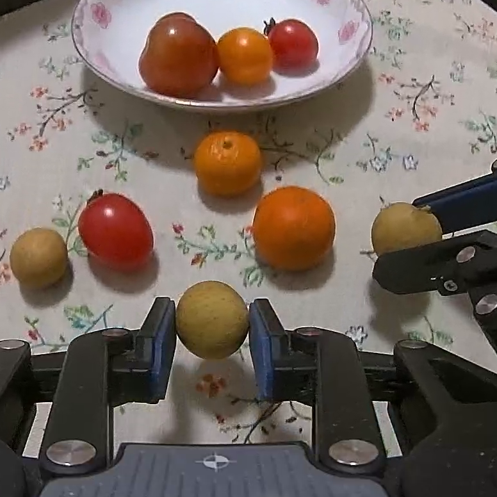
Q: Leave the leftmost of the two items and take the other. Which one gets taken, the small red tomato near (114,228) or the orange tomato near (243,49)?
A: the orange tomato
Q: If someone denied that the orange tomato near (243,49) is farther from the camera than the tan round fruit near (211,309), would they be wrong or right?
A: wrong
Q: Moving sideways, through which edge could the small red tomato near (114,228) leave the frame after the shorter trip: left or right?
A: left
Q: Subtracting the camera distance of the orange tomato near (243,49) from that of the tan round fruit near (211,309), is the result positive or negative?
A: negative
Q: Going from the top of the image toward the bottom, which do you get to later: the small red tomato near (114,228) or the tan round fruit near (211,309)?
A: the tan round fruit
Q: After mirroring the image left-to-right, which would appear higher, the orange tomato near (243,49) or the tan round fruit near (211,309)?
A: the orange tomato
